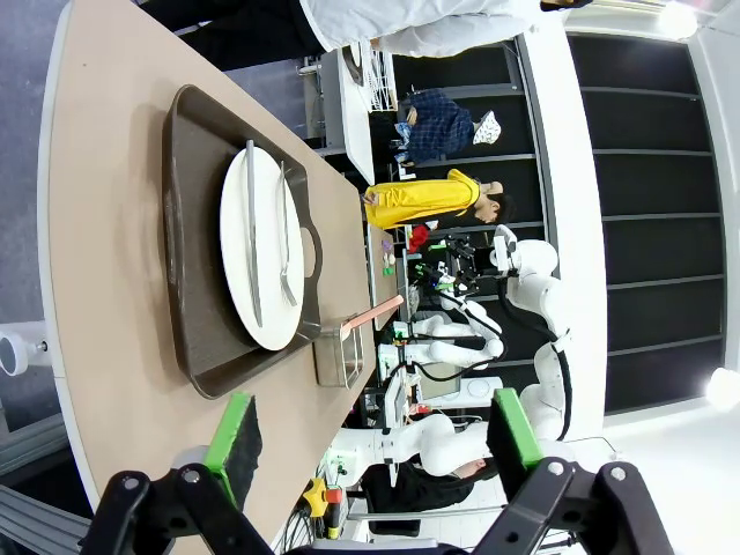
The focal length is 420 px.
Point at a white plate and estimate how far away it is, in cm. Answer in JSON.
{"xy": [268, 248], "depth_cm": 54.1}
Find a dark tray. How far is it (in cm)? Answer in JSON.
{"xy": [198, 335], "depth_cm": 37.5}
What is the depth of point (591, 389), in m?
4.24
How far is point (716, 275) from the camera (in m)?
3.83
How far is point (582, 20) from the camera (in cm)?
386.7
